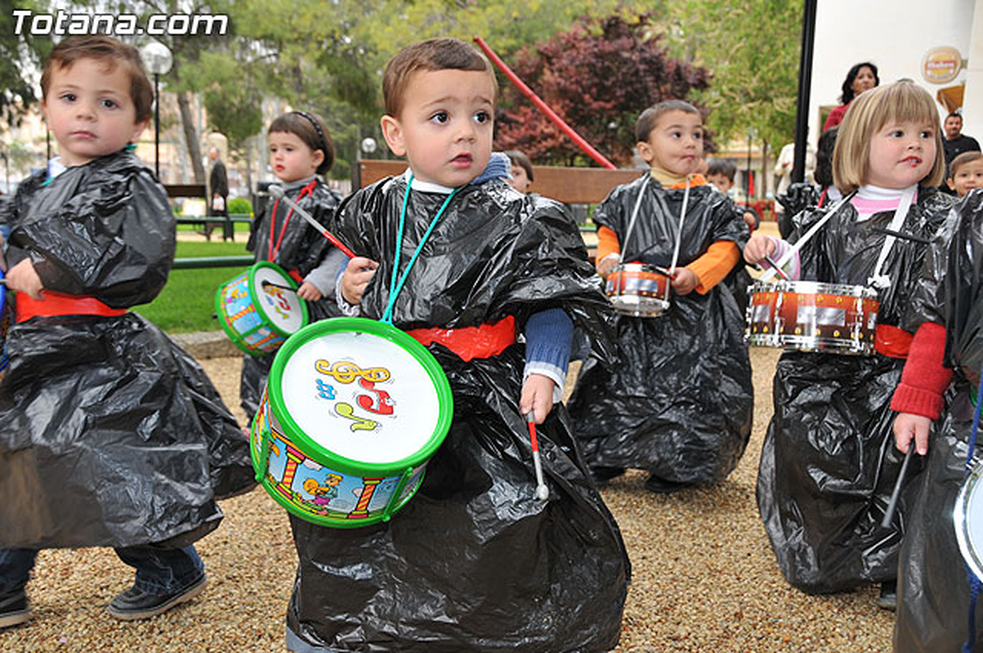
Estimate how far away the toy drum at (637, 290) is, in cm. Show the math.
Edge pixels: (605, 290), (670, 290)
True size ~ 24.0 cm
Apparent size = 670 - 605 = 65 px
Focal length ~ 940 px
Depth = focal length * true size / apparent size = 940 * 24.0 / 65 = 347.1 cm
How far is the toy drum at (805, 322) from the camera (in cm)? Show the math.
Edge pixels: (747, 310), (877, 321)
True size ~ 34.9 cm
Apparent size = sqrt((877 - 747)**2 + (321 - 310)**2) = 130 px
Depth = focal length * true size / apparent size = 940 * 34.9 / 130 = 252.4 cm
